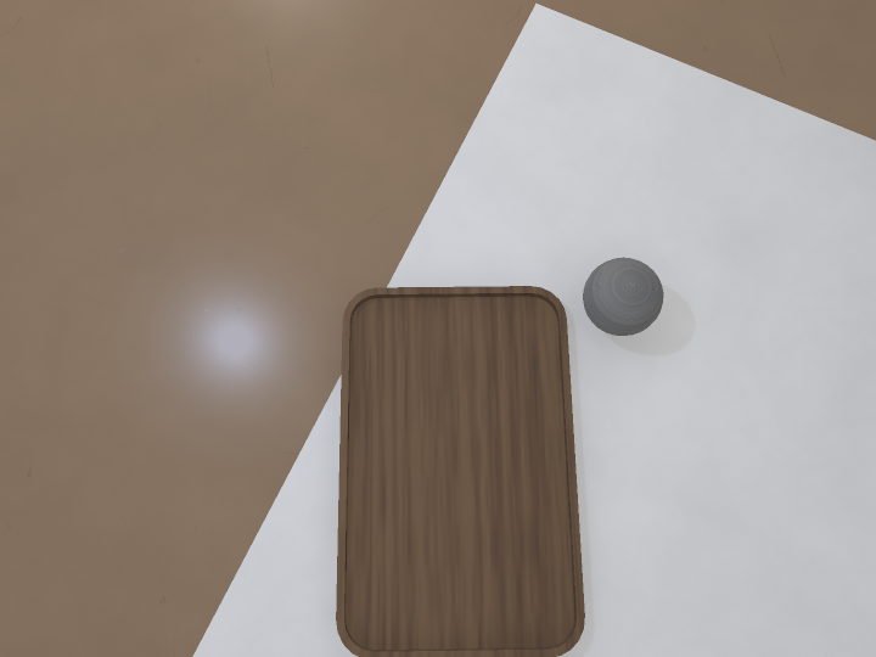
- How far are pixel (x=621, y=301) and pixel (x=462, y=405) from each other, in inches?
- 4.5 inches
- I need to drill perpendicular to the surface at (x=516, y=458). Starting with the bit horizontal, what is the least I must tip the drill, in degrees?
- 90 degrees
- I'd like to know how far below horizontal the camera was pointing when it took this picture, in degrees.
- 75 degrees
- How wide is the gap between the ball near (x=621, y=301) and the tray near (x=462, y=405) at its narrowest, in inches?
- 0.5 inches
